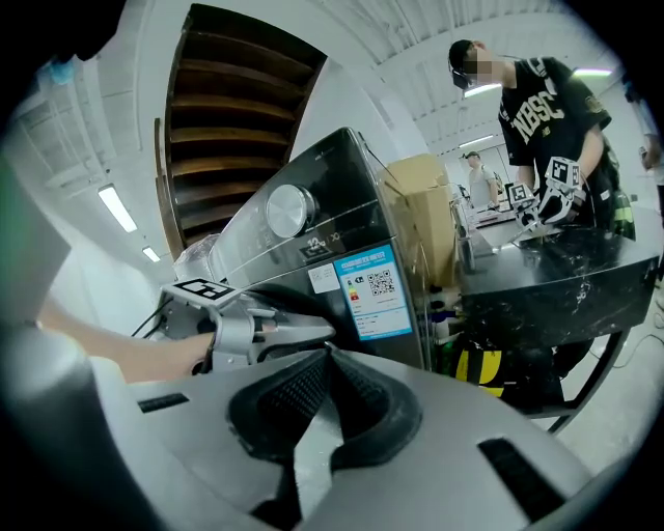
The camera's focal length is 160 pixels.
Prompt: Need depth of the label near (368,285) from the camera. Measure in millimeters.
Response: 171

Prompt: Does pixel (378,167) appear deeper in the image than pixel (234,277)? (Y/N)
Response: N

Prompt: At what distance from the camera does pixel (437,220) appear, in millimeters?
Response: 544

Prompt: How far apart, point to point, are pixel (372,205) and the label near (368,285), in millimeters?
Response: 85

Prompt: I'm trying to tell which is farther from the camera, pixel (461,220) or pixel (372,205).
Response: pixel (461,220)

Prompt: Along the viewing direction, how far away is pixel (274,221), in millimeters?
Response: 186

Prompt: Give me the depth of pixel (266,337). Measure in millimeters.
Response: 134

